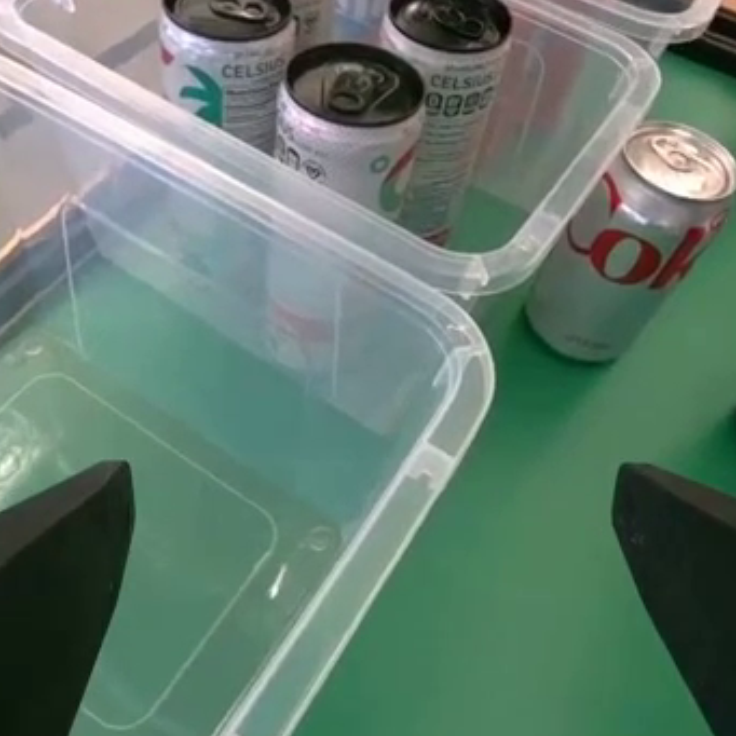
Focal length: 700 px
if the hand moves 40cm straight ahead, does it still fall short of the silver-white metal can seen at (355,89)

nope

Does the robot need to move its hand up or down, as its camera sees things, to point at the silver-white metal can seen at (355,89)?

up

